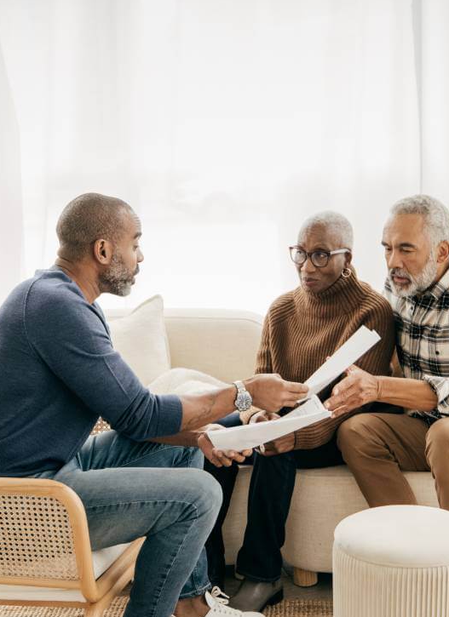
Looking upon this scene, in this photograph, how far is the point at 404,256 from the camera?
8.03ft

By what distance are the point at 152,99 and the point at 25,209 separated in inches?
29.7

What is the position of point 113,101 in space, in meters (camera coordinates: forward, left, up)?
(3.75, 0.48, 0.90)

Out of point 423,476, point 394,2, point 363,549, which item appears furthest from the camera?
point 394,2

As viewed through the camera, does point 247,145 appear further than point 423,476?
Yes

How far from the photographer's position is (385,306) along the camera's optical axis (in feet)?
8.48

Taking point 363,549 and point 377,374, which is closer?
point 363,549

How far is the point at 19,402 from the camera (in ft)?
5.95

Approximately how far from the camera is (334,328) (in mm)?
2573

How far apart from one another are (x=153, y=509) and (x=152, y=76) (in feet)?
7.84

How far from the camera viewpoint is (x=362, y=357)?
99.4 inches

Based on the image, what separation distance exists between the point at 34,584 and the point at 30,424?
33 centimetres

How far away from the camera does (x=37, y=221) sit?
3841 mm

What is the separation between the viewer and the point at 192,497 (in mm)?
1814

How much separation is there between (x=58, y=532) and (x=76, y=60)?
8.49 ft

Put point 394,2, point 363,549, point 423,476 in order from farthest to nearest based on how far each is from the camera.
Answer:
point 394,2, point 423,476, point 363,549

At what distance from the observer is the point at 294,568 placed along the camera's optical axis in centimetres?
261

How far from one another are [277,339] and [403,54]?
155 centimetres

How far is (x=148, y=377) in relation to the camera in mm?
2844

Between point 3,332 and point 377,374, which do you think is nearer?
point 3,332

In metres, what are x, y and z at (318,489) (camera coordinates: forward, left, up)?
(2.49, -0.28, -0.53)

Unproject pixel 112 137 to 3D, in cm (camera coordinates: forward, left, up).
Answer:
(377, 49, 75)

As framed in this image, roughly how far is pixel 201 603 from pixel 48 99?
2.39 metres
